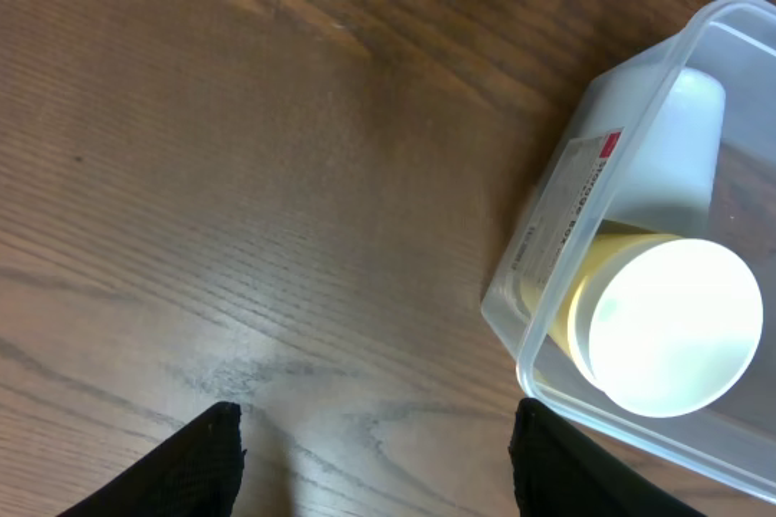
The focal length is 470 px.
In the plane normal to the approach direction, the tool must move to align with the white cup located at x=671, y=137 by 14.2 centimetres right and 2.9 centimetres up.
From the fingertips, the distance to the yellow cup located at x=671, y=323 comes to 16.5 centimetres.
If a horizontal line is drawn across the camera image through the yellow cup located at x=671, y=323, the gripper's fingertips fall below it.
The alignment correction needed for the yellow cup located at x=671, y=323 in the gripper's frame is 13.0 centimetres right and 3.9 centimetres down.
